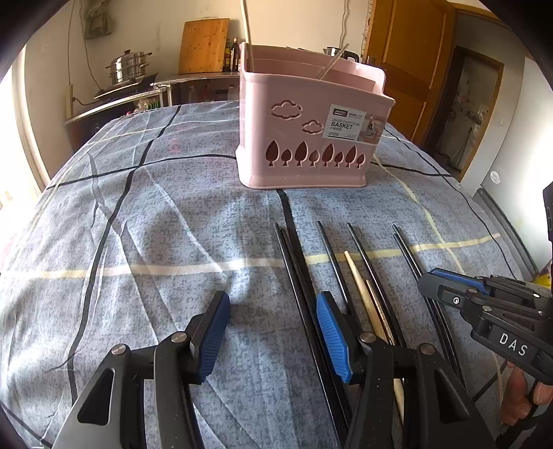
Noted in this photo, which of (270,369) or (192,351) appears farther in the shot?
(270,369)

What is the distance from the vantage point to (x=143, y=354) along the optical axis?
2.48 inches

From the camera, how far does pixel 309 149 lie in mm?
183

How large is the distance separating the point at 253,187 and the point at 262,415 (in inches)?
7.26

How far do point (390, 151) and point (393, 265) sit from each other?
0.272 metres

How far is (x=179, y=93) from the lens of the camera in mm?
993

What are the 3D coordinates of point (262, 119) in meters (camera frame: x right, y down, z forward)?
(-0.009, -0.100, 0.153)

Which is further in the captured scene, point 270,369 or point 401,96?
point 401,96

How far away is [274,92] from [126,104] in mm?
1341

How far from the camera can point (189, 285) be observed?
0.415 feet

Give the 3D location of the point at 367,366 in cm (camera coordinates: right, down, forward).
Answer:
(3.4, 4.5, 6.2)

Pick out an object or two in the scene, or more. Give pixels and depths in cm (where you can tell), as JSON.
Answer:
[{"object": "pink utensil basket", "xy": [311, 137], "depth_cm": 17.4}, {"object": "steel pot", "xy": [127, 69]}, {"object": "blue patterned cloth", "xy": [145, 221], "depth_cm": 15.6}, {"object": "wooden cutting board", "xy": [204, 45]}]

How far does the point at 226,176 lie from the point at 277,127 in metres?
0.077

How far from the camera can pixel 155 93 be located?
2.510 feet

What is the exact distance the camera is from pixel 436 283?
120mm

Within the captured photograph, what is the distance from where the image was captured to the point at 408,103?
3.597 feet

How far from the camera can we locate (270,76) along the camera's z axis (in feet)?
0.402

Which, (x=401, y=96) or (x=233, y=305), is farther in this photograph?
(x=401, y=96)
